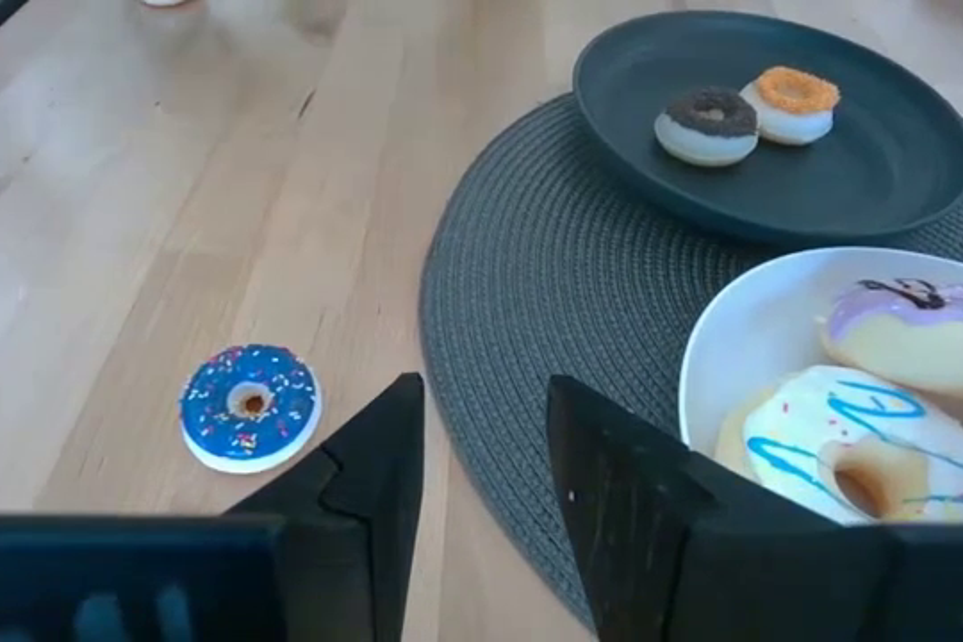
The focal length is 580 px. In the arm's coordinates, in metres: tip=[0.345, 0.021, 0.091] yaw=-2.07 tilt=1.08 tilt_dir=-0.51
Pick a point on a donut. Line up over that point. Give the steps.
Donut: at (250, 398)
Going straight down, the gripper lands at: (459, 583)
Offset right in the image ≈ -0.073 m
Offset up in the image ≈ 0.056 m
Image right, in the arm's axes = (cos(yaw), sin(yaw)) = (cos(-2.07), sin(-2.07)) = (-0.479, -0.878)
Image up, in the arm's axes = (-sin(yaw), cos(yaw)) = (0.878, -0.479)
Move = offset right · image right + offset up · image up = -0.073 · (-0.479, -0.878) + 0.056 · (0.878, -0.479) = (0.084, 0.037) m
Goal = tip + move = (0.345, 0.021) + (0.084, 0.037) = (0.429, 0.058) m
Distance to move = √(0.084² + 0.037²) = 0.092 m
Lined up before the move (within 0.02 m)? 0.092 ≥ 0.02, so no
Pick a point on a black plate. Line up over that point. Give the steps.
Black plate: at (853, 188)
Going straight down, the gripper lands at: (459, 583)
Offset right in the image ≈ 0.197 m
Offset up in the image ≈ 0.179 m
Image right, in the arm's axes = (cos(yaw), sin(yaw)) = (cos(-2.07), sin(-2.07)) = (-0.479, -0.878)
Image up, in the arm's axes = (-sin(yaw), cos(yaw)) = (0.878, -0.479)
Move = offset right · image right + offset up · image up = 0.197 · (-0.479, -0.878) + 0.179 · (0.878, -0.479) = (0.063, -0.259) m
Goal = tip + move = (0.345, 0.021) + (0.063, -0.259) = (0.408, -0.238) m
Distance to move = √(0.063² + (-0.259)²) = 0.267 m
Lined up before the move (within 0.02 m)? 0.267 ≥ 0.02, so no
